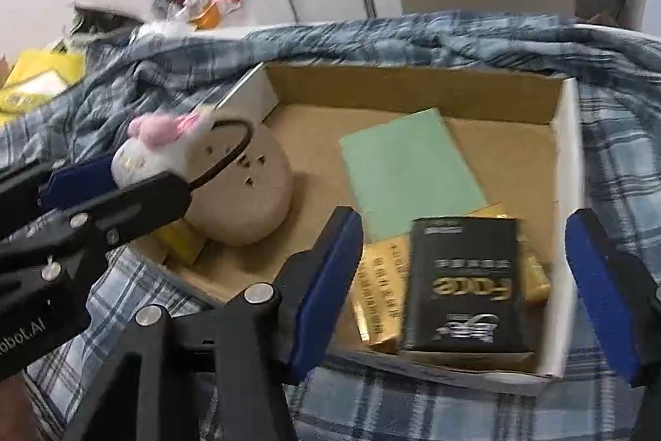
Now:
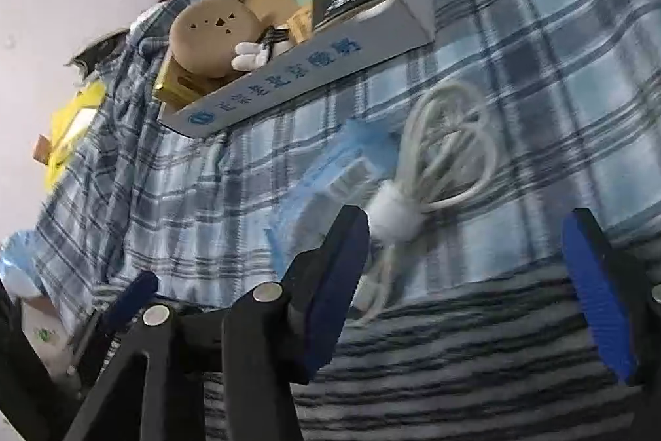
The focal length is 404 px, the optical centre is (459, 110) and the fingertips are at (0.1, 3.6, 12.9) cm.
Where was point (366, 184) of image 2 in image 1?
out of view
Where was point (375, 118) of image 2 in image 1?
out of view
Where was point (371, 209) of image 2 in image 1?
out of view
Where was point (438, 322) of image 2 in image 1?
out of view
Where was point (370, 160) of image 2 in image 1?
out of view
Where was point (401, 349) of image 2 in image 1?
out of view
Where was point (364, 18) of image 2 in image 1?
[491, 378]
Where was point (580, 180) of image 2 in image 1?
out of view
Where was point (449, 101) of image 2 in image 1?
out of view
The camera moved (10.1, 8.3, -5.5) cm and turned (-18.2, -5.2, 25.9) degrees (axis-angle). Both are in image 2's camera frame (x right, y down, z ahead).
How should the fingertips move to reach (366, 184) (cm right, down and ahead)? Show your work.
In image 1: out of view, so can't triangulate
Depth ≈ 16.1 cm
Right of the camera = (x - centre x) × depth / focal length = (366 - 459) × 16.1 / 404 = -3.7 cm
Down from the camera = (y - centre y) × depth / focal length = (184 - 110) × 16.1 / 404 = 2.9 cm
From the fingertips = (right, down, depth) - fingertips = (-3.7, 2.9, 16.1) - (0.1, 3.6, 12.9) = (-3.8, -0.7, 3.2) cm
Between the fingers? no
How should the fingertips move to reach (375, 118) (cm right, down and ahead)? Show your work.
In image 1: out of view, so can't triangulate
Depth ≈ 21.0 cm
Right of the camera = (x - centre x) × depth / focal length = (375 - 459) × 21.0 / 404 = -4.4 cm
Down from the camera = (y - centre y) × depth / focal length = (118 - 110) × 21.0 / 404 = 0.4 cm
From the fingertips = (right, down, depth) - fingertips = (-4.4, 0.4, 21.0) - (0.1, 3.6, 12.9) = (-4.5, -3.2, 8.1) cm
Between the fingers? no
